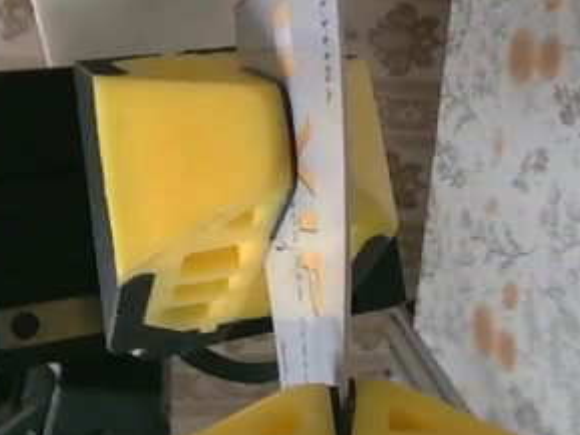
**For this image, determine the depth of the credit card located at x=310, y=147.**
~10.9 centimetres.

**How far into the scene is the spot at pixel x=376, y=389, counting from the camera?**
~9.0 centimetres.

**distance from camera to the spot at pixel x=416, y=121?**
~74.1 centimetres.

**What is the depth value of the spot at pixel x=87, y=371?**
~27.5 centimetres.

**Is the camera closer to the spot at pixel x=536, y=413 than to the spot at pixel x=183, y=167?**
No.

**Which of the spot at pixel x=31, y=265 or the spot at pixel x=522, y=321 is the shorter distance from the camera?**
The spot at pixel x=31, y=265.

